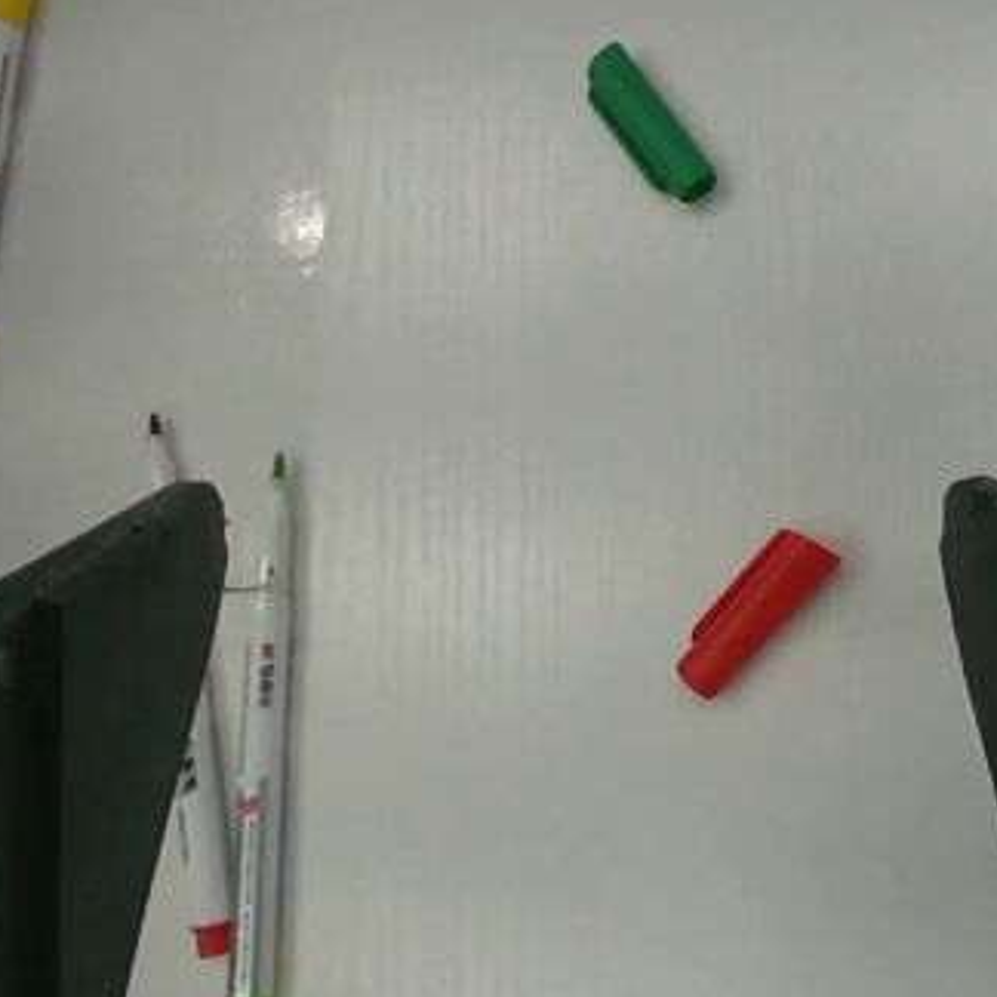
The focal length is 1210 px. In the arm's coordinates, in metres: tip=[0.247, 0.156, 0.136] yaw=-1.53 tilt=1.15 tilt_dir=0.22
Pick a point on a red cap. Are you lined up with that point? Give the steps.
Red cap: pixel (792, 564)
Going straight down, the gripper lands at: (782, 565)
Gap right in the picture ~ 0.002 m
Gap up in the picture ~ 0.000 m
Picture right, in the arm's axes = (cos(yaw), sin(yaw)) = (cos(-1.53), sin(-1.53)) = (0.041, -0.999)
Picture up, in the arm's axes = (-sin(yaw), cos(yaw)) = (0.999, 0.041)
Move = gap right * picture right + gap up * picture up = 0.002 * (0.041, -0.999) + 0.000 * (0.999, 0.041) = (0.000, -0.002) m
New position = tip + move = (0.247, 0.156) + (0.000, -0.002) = (0.247, 0.154) m
Distance to move = sqrt(0.000**2 + (-0.002)**2) = 0.002 m
Lined up (within 0.02 m)? 0.002 < 0.02, so yes
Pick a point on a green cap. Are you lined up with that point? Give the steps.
Green cap: pixel (626, 100)
Going straight down, the gripper lands at: (782, 565)
Gap right in the picture ~ -0.031 m
Gap up in the picture ~ 0.107 m
Picture right, in the arm's axes = (cos(yaw), sin(yaw)) = (cos(-1.53), sin(-1.53)) = (0.041, -0.999)
Picture up, in the arm's axes = (-sin(yaw), cos(yaw)) = (0.999, 0.041)
Move = gap right * picture right + gap up * picture up = -0.031 * (0.041, -0.999) + 0.107 * (0.999, 0.041) = (0.106, 0.035) m
New position = tip + move = (0.247, 0.156) + (0.106, 0.035) = (0.353, 0.191) m
Distance to move = sqrt(0.106**2 + 0.035**2) = 0.112 m
Lined up (within 0.02 m)? 0.112 >= 0.02, so no
